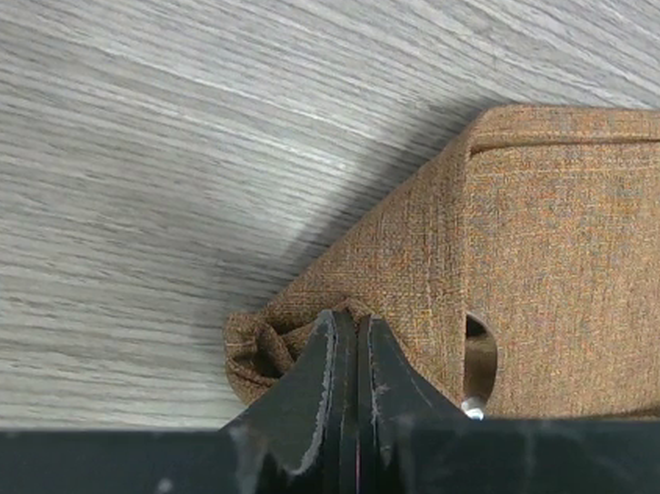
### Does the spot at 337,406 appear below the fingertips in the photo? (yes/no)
yes

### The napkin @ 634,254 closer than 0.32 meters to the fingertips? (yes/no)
yes

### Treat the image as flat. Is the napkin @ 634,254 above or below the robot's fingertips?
above

